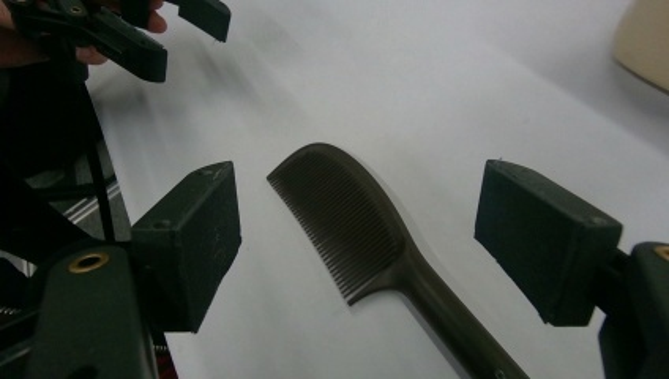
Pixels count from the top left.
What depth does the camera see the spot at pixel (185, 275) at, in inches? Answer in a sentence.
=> The image puts the spot at pixel (185, 275) at a depth of 2.8 inches.
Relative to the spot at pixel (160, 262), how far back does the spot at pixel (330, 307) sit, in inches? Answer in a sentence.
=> Taking the spot at pixel (160, 262) as the reference, the spot at pixel (330, 307) is farther away by 4.5 inches.
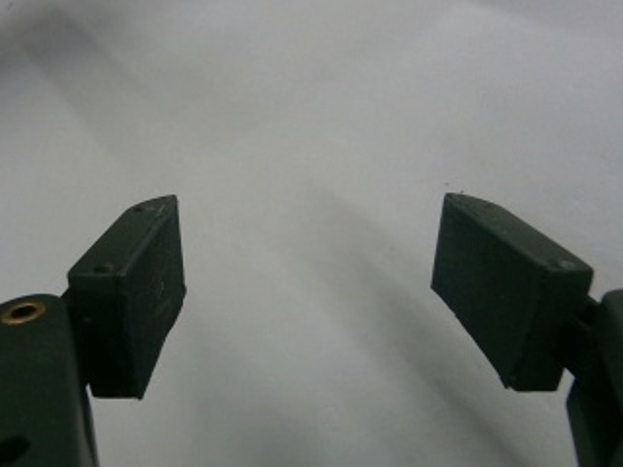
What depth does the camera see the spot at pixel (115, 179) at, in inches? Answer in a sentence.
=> The image puts the spot at pixel (115, 179) at a depth of 8.1 inches.
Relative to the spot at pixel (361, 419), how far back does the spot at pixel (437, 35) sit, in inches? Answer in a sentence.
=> Taking the spot at pixel (361, 419) as the reference, the spot at pixel (437, 35) is farther away by 2.5 inches.
